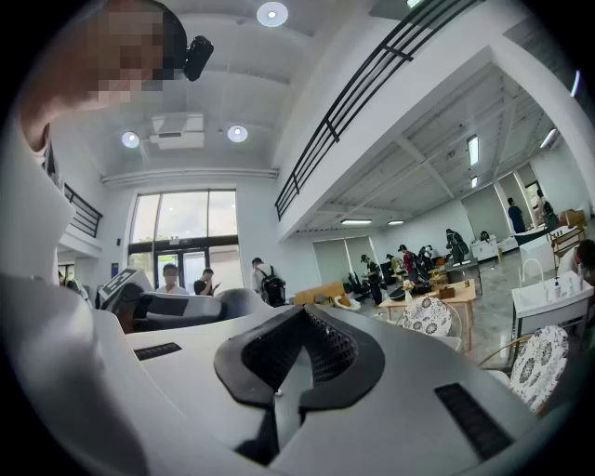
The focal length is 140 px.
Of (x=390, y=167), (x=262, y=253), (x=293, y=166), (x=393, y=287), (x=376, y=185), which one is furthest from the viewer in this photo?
(x=393, y=287)

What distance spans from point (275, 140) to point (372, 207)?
11.141 feet

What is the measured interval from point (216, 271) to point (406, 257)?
17.469 feet

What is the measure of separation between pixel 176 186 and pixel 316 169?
4.446 metres

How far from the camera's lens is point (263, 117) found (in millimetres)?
3007

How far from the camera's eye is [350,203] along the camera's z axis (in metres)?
3.187

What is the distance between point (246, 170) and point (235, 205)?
1.181m

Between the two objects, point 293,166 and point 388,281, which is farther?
point 388,281

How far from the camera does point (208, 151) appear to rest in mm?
3561

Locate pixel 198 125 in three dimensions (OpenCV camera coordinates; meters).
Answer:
(-2.670, -2.885, 2.545)

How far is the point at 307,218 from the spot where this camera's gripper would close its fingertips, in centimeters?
280.0

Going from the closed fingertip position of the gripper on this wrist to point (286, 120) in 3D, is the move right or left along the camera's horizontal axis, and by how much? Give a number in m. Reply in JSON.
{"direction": "left", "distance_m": 0.384}

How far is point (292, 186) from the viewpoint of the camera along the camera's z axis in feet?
11.080

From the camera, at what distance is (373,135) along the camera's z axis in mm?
1205

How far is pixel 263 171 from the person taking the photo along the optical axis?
4.279 m

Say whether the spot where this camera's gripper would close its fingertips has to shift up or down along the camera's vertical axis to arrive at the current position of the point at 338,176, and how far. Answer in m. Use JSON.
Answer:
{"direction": "up", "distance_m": 0.859}

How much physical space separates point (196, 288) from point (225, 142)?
13.216 ft

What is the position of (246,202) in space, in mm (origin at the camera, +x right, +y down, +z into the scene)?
(-1746, -1098, 4195)

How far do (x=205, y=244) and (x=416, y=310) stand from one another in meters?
4.576

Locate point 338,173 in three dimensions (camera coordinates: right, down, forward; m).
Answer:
(0.485, -0.845, 1.742)

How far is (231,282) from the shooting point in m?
3.633

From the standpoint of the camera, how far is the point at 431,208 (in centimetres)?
403.6

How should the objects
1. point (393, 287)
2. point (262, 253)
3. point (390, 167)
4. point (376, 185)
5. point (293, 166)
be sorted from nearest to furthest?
point (390, 167)
point (376, 185)
point (293, 166)
point (262, 253)
point (393, 287)

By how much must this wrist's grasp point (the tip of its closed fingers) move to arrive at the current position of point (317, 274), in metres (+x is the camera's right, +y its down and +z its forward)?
(0.506, 1.185, 4.398)

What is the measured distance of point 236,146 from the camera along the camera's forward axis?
145.53 inches

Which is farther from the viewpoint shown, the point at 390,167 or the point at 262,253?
the point at 262,253

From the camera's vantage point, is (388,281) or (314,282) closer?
(314,282)
